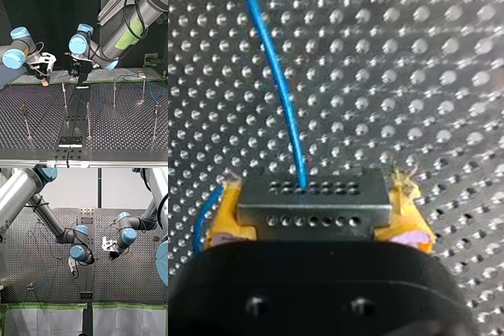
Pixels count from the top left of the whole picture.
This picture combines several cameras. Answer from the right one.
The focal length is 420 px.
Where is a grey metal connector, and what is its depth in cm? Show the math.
Location: (311, 210)
Endpoints: (238, 203), (389, 203)
Span in the image = 389 − 238 = 151 px
Actual span ≈ 4.3 cm
Depth = focal length × actual span ÷ span in the image = 420 × 4.3 ÷ 151 = 12.0 cm
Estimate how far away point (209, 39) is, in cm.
37.3
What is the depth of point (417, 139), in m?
0.320
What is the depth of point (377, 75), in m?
0.319
